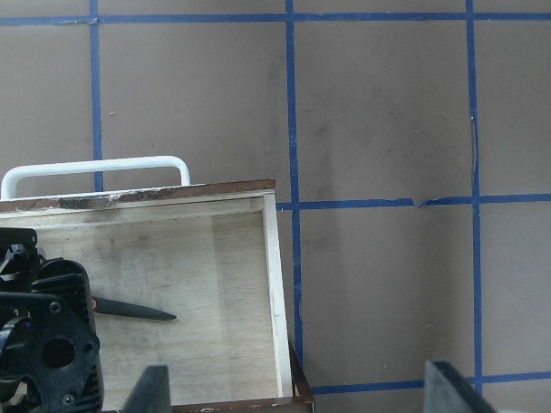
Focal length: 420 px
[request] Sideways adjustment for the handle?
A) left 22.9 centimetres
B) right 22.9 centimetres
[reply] A)
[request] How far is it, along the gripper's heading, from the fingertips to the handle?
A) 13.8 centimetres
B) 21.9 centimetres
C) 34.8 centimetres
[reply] B)
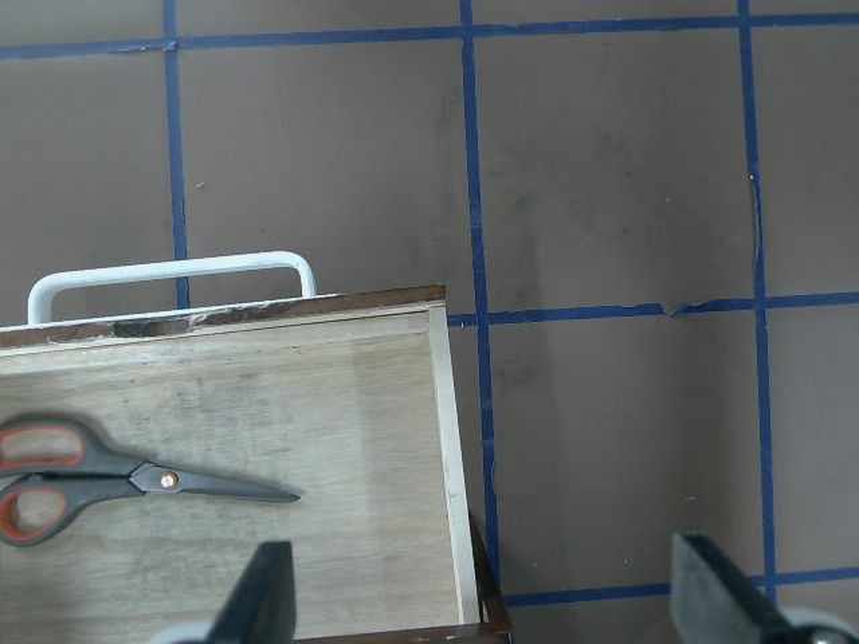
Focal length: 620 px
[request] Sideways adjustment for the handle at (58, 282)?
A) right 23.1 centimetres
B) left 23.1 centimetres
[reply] B)
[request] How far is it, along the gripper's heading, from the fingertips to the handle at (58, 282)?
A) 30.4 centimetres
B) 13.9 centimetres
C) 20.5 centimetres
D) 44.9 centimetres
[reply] C)
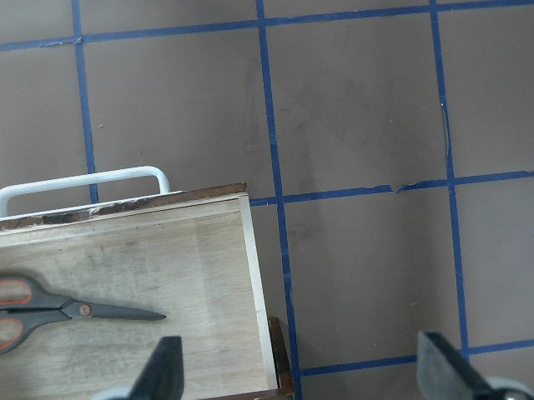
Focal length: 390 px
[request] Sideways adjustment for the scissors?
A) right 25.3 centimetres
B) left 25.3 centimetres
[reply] B)
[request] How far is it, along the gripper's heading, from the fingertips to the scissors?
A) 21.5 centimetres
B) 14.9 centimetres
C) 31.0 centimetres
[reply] A)
